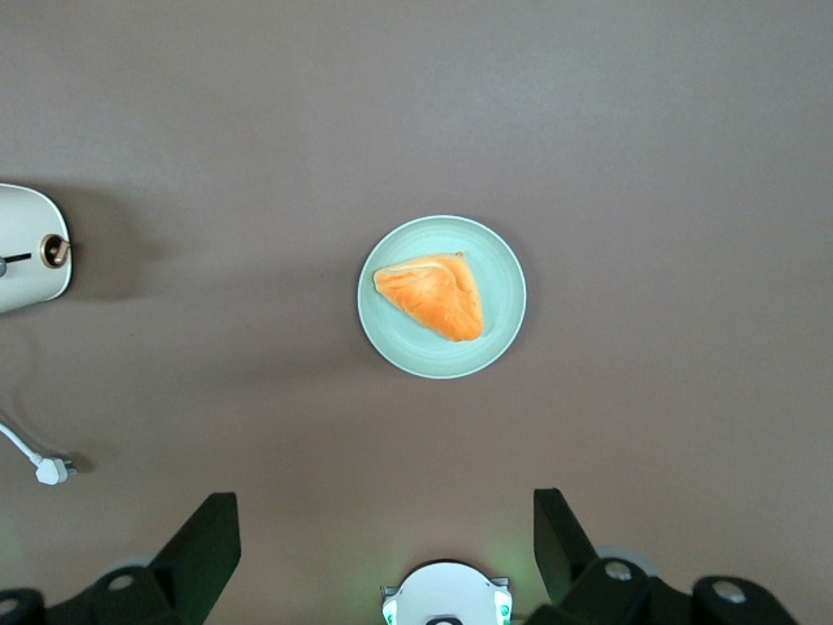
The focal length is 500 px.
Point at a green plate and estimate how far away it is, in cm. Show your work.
Location: (444, 360)
Opposite edges: (358, 296), (525, 296)
Apparent size = 525 - 358 = 167 px
Actual size ~ 19.7 cm
Depth = focal length * actual size / apparent size = 500 * 19.7 / 167 = 59.0 cm
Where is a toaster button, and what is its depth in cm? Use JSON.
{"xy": [55, 251], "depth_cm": 56.2}
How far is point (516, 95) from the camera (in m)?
0.551
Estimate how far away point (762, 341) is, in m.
0.619
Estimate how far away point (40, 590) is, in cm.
73.2
